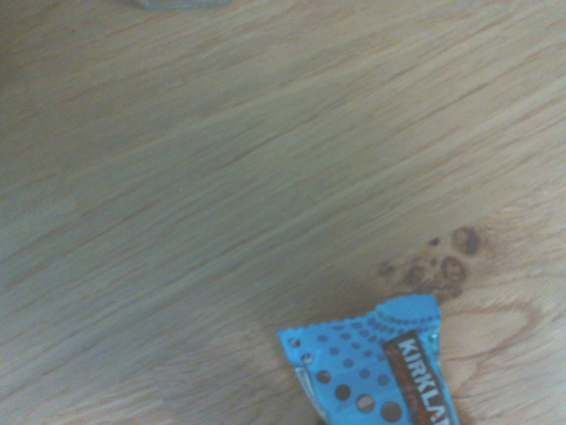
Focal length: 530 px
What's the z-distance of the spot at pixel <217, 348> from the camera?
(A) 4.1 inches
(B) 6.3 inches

(B)

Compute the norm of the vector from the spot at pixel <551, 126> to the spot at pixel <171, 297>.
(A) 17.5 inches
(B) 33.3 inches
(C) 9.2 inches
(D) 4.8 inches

(D)

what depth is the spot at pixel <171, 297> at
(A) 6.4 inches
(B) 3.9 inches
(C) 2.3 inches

(A)

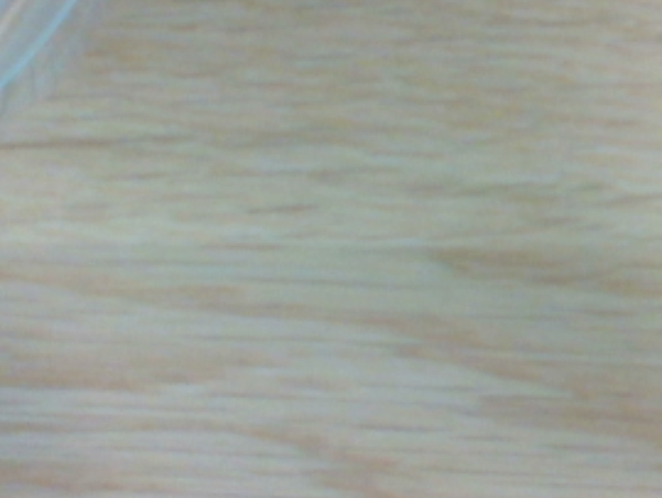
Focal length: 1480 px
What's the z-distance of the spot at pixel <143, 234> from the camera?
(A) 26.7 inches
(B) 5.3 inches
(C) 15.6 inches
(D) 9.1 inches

(D)

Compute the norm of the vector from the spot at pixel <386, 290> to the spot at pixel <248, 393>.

1.1 inches

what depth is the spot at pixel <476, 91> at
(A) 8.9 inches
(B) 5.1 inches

(A)

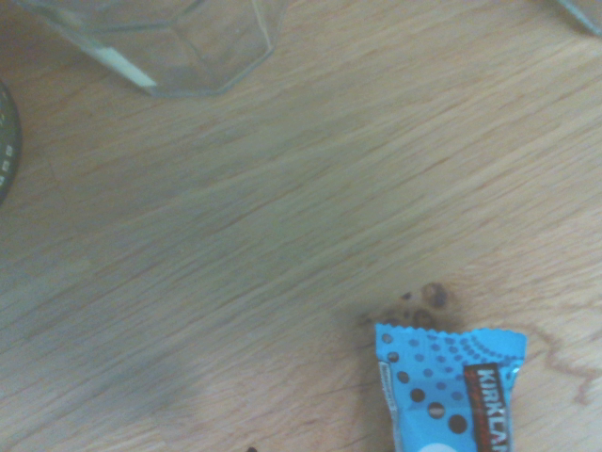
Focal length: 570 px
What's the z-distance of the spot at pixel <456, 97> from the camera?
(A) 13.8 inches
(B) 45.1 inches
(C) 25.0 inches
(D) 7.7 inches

(D)

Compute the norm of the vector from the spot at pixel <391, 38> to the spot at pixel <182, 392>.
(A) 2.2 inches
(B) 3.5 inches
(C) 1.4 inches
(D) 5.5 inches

(D)

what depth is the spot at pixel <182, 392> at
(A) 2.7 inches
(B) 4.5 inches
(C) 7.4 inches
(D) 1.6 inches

(C)

